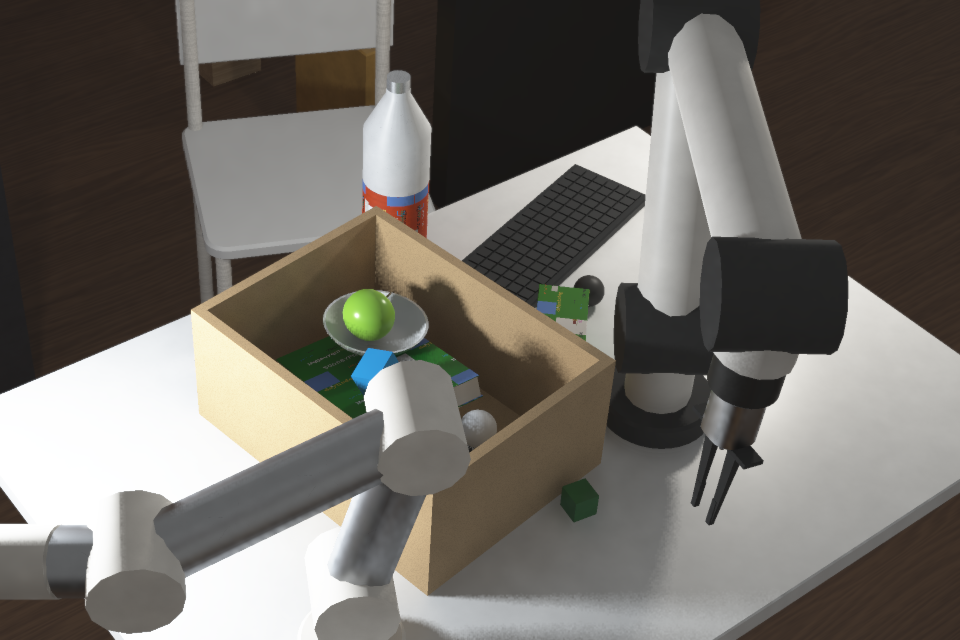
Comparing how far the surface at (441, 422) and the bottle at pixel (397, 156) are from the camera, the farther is the bottle at pixel (397, 156).
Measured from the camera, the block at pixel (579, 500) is 6.3 ft away.
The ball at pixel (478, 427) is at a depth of 6.2 ft.
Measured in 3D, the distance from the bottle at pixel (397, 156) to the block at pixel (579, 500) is 1.7 ft.
